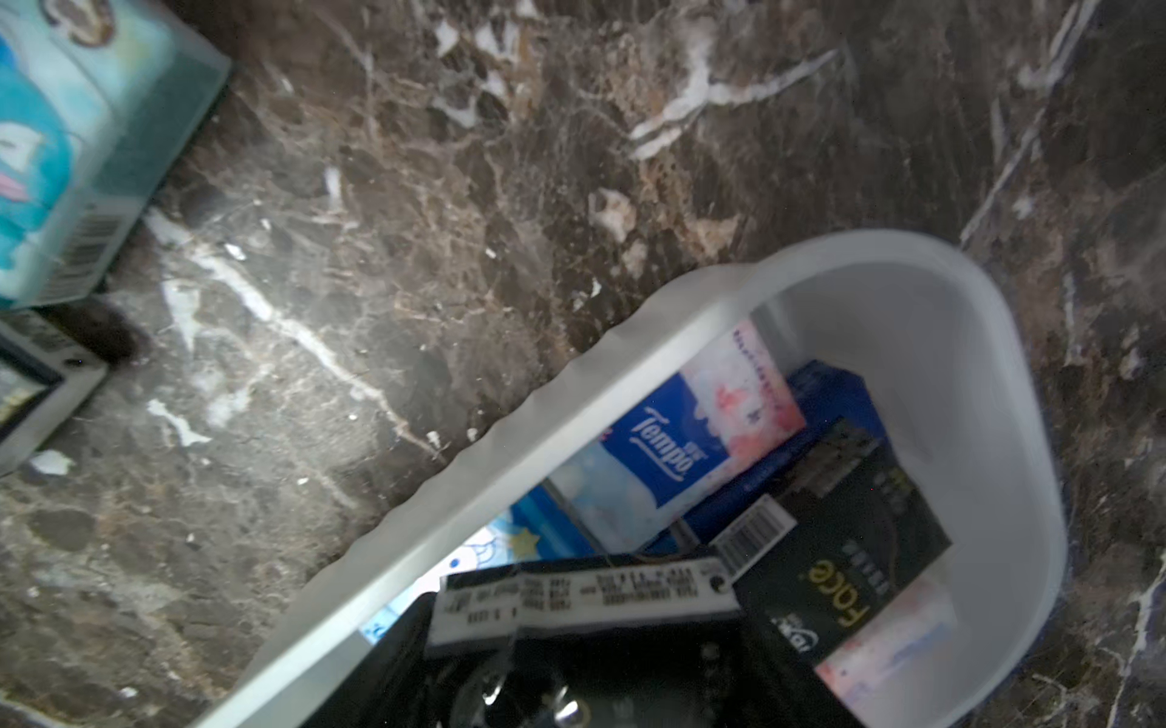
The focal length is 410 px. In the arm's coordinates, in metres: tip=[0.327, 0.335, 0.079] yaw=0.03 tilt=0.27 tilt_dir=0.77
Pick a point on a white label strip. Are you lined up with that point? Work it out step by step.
White label strip: pixel (581, 599)
Going straight down, the gripper lands at: (579, 607)
Gap right in the picture ≈ -0.002 m
Gap up in the picture ≈ 0.011 m
Picture right, in the arm's axes = (cos(yaw), sin(yaw)) = (cos(0.03), sin(0.03)) = (1.000, 0.030)
Picture up, in the arm's axes = (-sin(yaw), cos(yaw)) = (-0.030, 1.000)
Move = gap right × picture right + gap up × picture up = -0.002 × (1.000, 0.030) + 0.011 × (-0.030, 1.000) = (-0.002, 0.011) m
New position = tip + move = (0.327, 0.335) + (-0.002, 0.011) = (0.325, 0.346) m
Distance to move = √((-0.002)² + 0.011²) = 0.011 m
Lined up (within 0.02 m)? 0.011 < 0.02, so yes
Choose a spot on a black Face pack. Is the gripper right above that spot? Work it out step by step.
Black Face pack: pixel (846, 568)
Going straight down, the gripper lands at: (579, 607)
Gap right in the picture ≈ 0.077 m
Gap up in the picture ≈ -0.005 m, after correcting for the viewing angle (in raw pixels, the point is above the landing spot)
Picture right, in the arm's axes = (cos(yaw), sin(yaw)) = (cos(0.03), sin(0.03)) = (1.000, 0.030)
Picture up, in the arm's axes = (-sin(yaw), cos(yaw)) = (-0.030, 1.000)
Move = gap right × picture right + gap up × picture up = 0.077 × (1.000, 0.030) + (-0.005) × (-0.030, 1.000) = (0.077, -0.003) m
New position = tip + move = (0.327, 0.335) + (0.077, -0.003) = (0.404, 0.332) m
Distance to move = √(0.077² + (-0.003)²) = 0.077 m
Lined up (within 0.02 m)? 0.077 ≥ 0.02, so no
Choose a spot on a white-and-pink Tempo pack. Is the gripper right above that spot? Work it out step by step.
White-and-pink Tempo pack: pixel (682, 441)
Going straight down, the gripper lands at: (579, 607)
Gap right in the picture ≈ 0.035 m
Gap up in the picture ≈ 0.024 m
Picture right, in the arm's axes = (cos(yaw), sin(yaw)) = (cos(0.03), sin(0.03)) = (1.000, 0.030)
Picture up, in the arm's axes = (-sin(yaw), cos(yaw)) = (-0.030, 1.000)
Move = gap right × picture right + gap up × picture up = 0.035 × (1.000, 0.030) + 0.024 × (-0.030, 1.000) = (0.034, 0.025) m
New position = tip + move = (0.327, 0.335) + (0.034, 0.025) = (0.361, 0.360) m
Distance to move = √(0.034² + 0.025²) = 0.042 m
Lined up (within 0.02 m)? 0.042 ≥ 0.02, so no
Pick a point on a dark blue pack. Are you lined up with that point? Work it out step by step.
Dark blue pack: pixel (827, 391)
Going straight down, the gripper lands at: (579, 607)
Gap right in the picture ≈ 0.091 m
Gap up in the picture ≈ 0.032 m
Picture right, in the arm's axes = (cos(yaw), sin(yaw)) = (cos(0.03), sin(0.03)) = (1.000, 0.030)
Picture up, in the arm's axes = (-sin(yaw), cos(yaw)) = (-0.030, 1.000)
Move = gap right × picture right + gap up × picture up = 0.091 × (1.000, 0.030) + 0.032 × (-0.030, 1.000) = (0.090, 0.035) m
New position = tip + move = (0.327, 0.335) + (0.090, 0.035) = (0.417, 0.370) m
Distance to move = √(0.090² + 0.035²) = 0.097 m
Lined up (within 0.02 m)? 0.097 ≥ 0.02, so no
